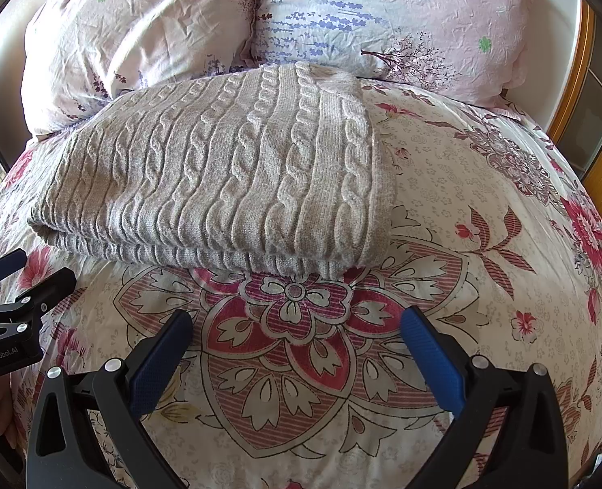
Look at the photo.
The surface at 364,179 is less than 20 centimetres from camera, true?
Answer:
Yes.
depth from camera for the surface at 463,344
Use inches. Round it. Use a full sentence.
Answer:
The surface at 463,344 has a depth from the camera of 4 inches.
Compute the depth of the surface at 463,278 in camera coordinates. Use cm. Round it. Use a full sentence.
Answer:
The surface at 463,278 appears at a camera distance of 12 centimetres.
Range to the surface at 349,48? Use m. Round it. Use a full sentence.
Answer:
In this image, the depth of the surface at 349,48 is roughly 0.23 metres.
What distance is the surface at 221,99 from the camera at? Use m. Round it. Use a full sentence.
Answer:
The distance from the camera to the surface at 221,99 is 0.14 metres.
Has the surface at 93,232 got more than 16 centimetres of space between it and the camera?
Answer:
No.
